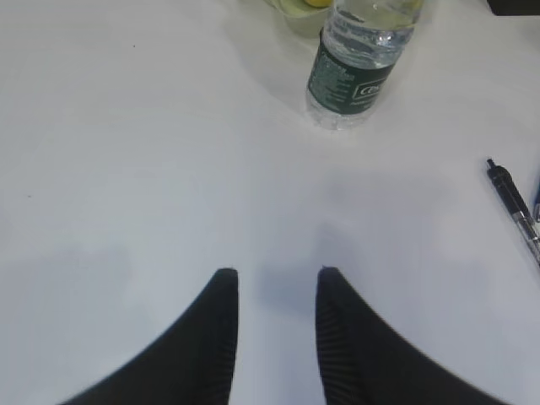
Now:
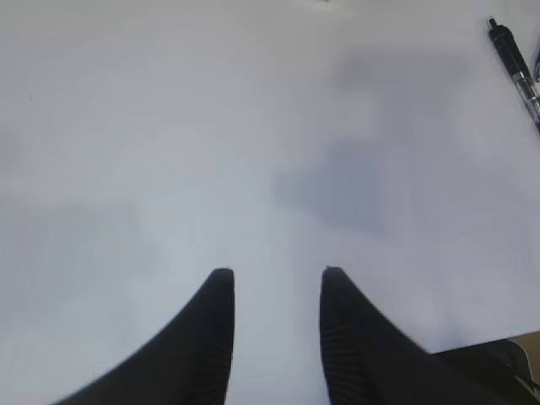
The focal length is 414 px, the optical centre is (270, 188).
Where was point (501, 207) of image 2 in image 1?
[510, 351]
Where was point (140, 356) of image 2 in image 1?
on the gripper
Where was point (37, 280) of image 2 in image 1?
out of view
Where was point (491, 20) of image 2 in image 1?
[489, 160]
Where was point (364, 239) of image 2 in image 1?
hidden
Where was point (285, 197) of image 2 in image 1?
[283, 319]
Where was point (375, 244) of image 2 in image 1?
hidden
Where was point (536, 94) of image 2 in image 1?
[537, 235]
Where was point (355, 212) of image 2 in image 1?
hidden
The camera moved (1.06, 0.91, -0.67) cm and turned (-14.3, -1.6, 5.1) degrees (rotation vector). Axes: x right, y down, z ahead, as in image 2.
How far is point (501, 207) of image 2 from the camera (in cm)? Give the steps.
Match in image 1: (510, 351)
Lens distortion: small
Corrected for the turn = (510, 351) rotated by (14.3, 1.6, -5.1) degrees = (520, 221)
Parallax in x = 520 - 501 = 19 px
Pixels from centre = 520 - 270 = 250 px
Depth = (focal length * move right - pixels from centre * move ahead) / parallax = (414 * 1.06 - 250 * (-0.67)) / 19 = (438.84 - (-167.5)) / 19 = 606.34 / 19 = 31.9 cm
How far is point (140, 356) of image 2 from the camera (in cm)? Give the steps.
Match in image 1: it moves with the camera, so can't triangulate
Depth by eye ~ 7.6 cm
